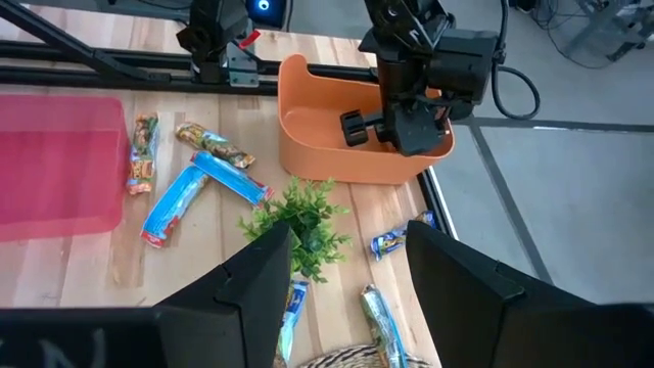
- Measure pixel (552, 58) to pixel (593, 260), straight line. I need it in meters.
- ~1.74 m
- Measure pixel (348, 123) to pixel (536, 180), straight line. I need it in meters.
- ~1.87 m
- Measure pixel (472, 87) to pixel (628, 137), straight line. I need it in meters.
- ~2.82 m
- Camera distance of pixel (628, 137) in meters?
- ~2.34 m
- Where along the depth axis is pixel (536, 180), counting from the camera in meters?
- ~1.92 m
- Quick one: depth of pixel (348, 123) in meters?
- ~0.49 m
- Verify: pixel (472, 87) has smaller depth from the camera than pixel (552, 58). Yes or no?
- Yes
